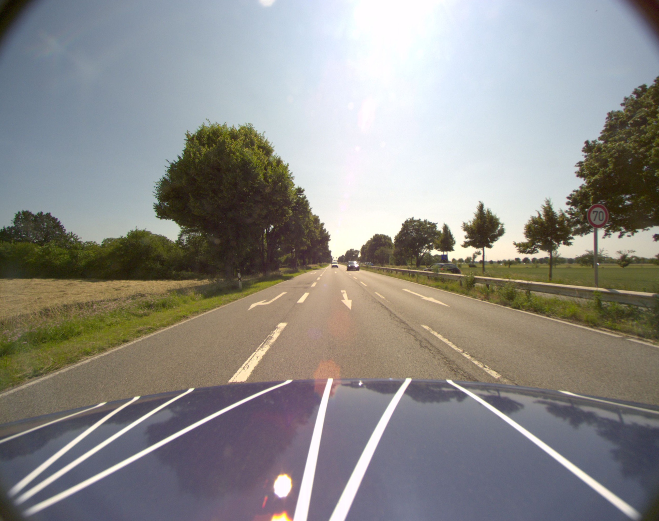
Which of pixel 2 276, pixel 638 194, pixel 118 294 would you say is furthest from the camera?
pixel 2 276

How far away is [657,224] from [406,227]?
128 feet

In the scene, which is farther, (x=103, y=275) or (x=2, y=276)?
(x=2, y=276)

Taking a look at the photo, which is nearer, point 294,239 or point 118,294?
point 118,294

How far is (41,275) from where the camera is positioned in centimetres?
4052

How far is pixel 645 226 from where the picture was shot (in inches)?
557

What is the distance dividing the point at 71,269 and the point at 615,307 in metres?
62.0

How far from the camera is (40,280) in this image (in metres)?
34.8

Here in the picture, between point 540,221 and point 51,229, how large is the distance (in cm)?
9162

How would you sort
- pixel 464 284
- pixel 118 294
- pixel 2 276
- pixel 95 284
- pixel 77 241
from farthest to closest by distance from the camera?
pixel 77 241, pixel 2 276, pixel 95 284, pixel 118 294, pixel 464 284

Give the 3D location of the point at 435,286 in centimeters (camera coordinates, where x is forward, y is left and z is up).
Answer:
(1282, -581, -128)

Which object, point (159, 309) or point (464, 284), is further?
point (464, 284)

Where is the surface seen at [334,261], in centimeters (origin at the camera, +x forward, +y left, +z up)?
(6359, -113, 41)

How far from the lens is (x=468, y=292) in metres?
10.2

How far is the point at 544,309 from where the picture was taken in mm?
6456

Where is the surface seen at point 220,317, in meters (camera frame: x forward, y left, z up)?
(7.33, 3.49, -1.73)

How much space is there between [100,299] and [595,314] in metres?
25.7

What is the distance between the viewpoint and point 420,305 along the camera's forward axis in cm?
852

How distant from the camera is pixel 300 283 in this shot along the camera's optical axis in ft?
61.6

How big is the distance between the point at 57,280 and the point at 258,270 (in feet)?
96.8

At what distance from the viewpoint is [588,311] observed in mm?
6164

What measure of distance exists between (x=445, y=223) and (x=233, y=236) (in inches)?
1553

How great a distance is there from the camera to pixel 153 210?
16.3 m
